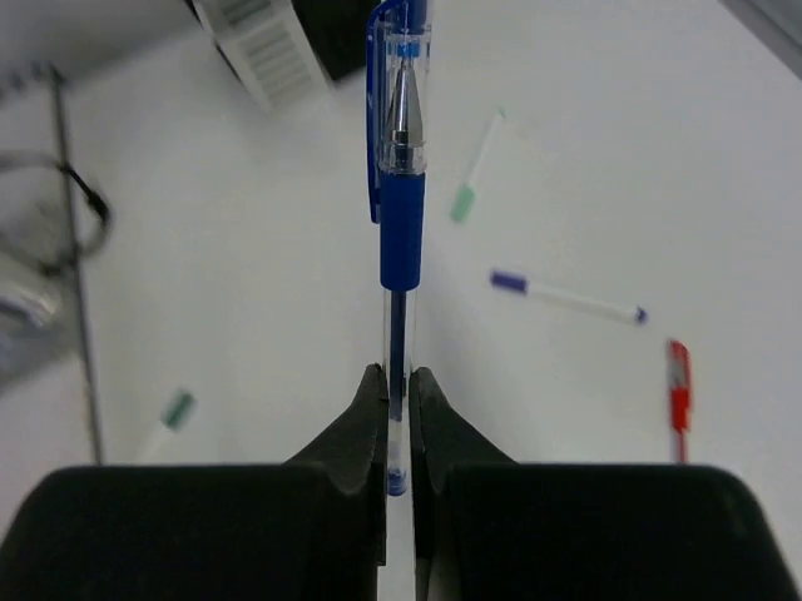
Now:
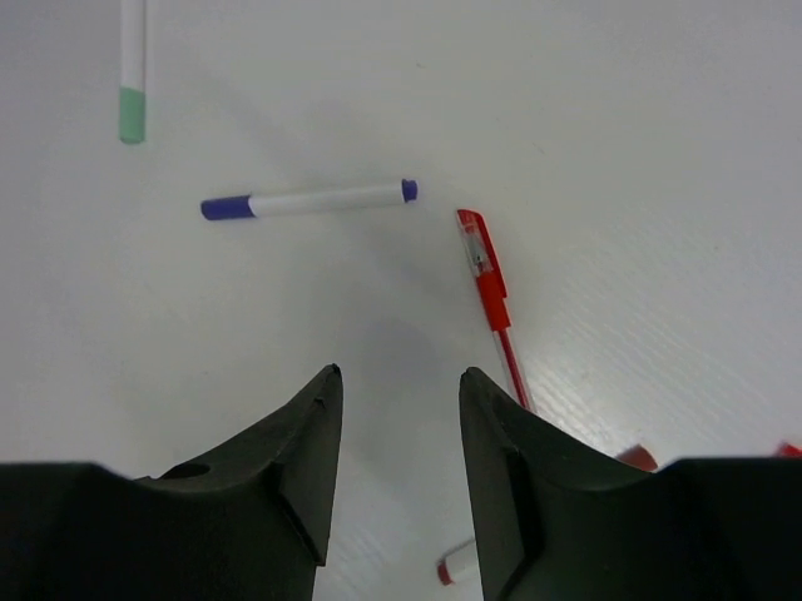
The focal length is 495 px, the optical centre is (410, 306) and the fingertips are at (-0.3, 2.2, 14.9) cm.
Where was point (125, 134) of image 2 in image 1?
[455, 213]
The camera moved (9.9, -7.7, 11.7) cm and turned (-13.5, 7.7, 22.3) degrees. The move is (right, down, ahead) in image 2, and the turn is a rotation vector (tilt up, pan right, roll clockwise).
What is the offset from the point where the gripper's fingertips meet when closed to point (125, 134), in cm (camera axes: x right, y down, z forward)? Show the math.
Same point in image 1: (455, 213)
Lens distortion: small
Without the rotation = (455, 213) rotated by (13.5, -7.7, -22.3) degrees = (325, 89)
Disparity in x = 325 - 125 = 200 px
Pixels from centre = 325 - 410 = -85 px
Depth = (focal length · move right - pixels from centre · move ahead) / disparity = (495 · 9.9 - (-85) · 11.7) / 200 = (4900.5 - (-994.5)) / 200 = 5895 / 200 = 29.5 cm
Right of the camera ≈ -17.2 cm
Down from the camera ≈ -10.4 cm
From the fingertips = (right, down, depth) - fingertips = (-17.2, -10.4, 29.5) - (-0.3, 2.2, 14.9) = (-16.9, -12.6, 14.6) cm
Would the fingertips close on that exact spot? no
